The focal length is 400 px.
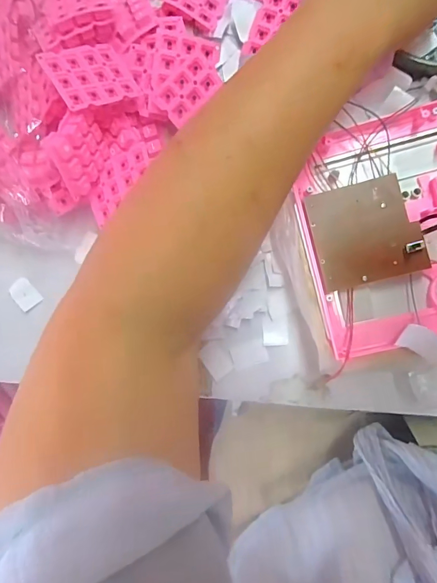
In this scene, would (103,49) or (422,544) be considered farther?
(103,49)

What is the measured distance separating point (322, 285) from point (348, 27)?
156mm

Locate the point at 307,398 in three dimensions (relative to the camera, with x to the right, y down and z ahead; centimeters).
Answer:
(7.3, 8.8, 32.6)

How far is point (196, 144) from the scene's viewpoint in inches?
7.67

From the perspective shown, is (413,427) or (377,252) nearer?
(377,252)

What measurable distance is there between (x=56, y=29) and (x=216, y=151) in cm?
20.9

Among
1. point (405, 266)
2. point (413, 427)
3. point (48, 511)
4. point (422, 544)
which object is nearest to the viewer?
point (48, 511)

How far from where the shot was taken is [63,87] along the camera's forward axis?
11.09 inches

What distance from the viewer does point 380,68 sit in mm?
305

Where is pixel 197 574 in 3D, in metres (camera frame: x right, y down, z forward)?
(-0.007, 0.097, 0.136)

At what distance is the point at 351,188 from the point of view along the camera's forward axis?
28.7 cm

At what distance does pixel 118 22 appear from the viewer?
314mm

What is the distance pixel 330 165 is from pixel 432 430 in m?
0.262

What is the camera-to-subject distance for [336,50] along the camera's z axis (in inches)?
8.03

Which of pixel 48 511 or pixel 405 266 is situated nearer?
pixel 48 511

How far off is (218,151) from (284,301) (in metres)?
0.166

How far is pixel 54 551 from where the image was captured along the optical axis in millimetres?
120

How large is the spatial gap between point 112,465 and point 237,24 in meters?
0.345

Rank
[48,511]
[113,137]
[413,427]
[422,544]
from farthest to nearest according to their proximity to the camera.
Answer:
[413,427] > [113,137] > [422,544] > [48,511]

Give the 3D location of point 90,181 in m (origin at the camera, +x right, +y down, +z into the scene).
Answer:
(-0.097, -0.083, 0.299)

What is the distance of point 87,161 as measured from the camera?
11.48 inches

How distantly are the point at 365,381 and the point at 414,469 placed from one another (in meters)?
0.076

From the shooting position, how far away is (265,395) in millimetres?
333
